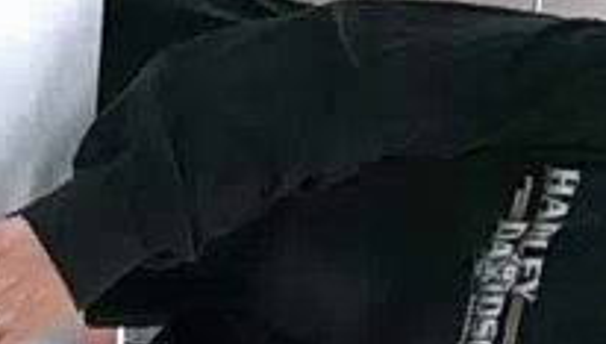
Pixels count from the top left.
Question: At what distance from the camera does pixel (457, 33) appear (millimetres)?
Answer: 529 mm

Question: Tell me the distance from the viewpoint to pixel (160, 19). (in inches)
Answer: 26.7 in

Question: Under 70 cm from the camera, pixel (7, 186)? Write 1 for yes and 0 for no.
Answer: 1

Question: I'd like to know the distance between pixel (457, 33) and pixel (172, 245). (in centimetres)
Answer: 27.9 cm

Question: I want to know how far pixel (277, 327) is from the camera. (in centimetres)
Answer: 63.2 cm

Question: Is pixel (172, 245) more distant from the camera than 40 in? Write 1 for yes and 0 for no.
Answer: 0

